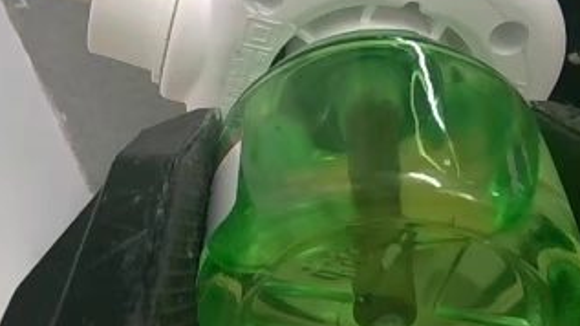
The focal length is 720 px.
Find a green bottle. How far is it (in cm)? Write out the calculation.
Location: (396, 277)
Edges: (207, 236), (572, 222)
Apparent span = √((572 − 207)² + (236 − 222)²) = 365 px
Real span ≈ 3.8 cm
Depth = focal length × real span ÷ apparent span = 720 × 3.8 ÷ 365 = 7.5 cm
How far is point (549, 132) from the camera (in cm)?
8.7
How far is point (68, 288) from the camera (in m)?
0.063
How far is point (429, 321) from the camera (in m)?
0.080
